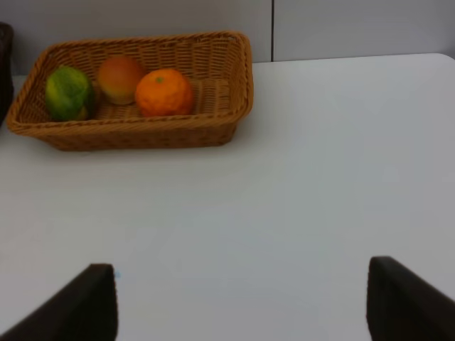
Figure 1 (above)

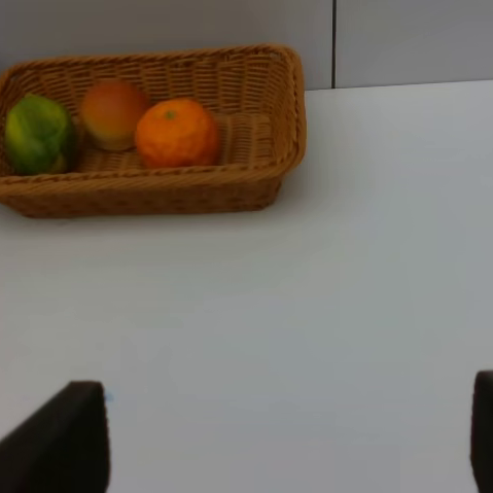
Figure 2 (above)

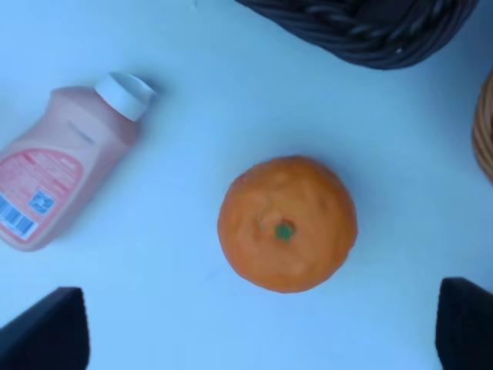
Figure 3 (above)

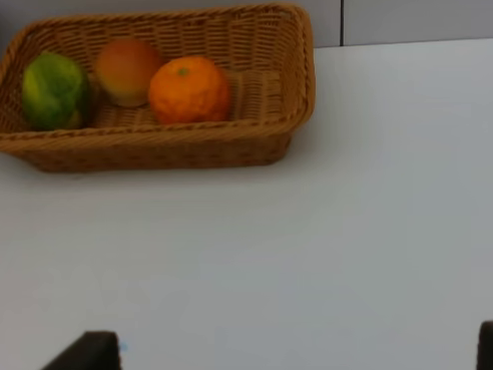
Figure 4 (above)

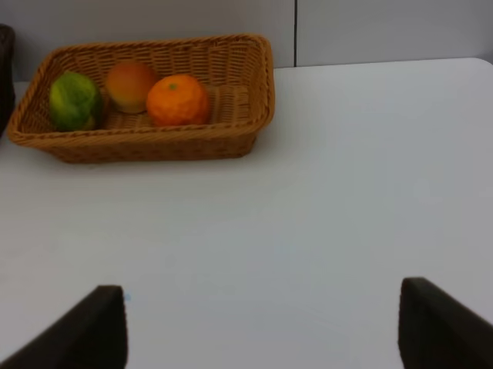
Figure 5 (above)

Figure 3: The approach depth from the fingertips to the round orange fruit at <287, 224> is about 97 mm.
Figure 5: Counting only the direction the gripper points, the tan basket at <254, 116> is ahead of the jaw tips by 432 mm.
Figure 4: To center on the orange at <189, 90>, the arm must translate left.
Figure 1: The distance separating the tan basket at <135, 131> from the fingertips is 403 mm.
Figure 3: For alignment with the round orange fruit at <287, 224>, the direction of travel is right.
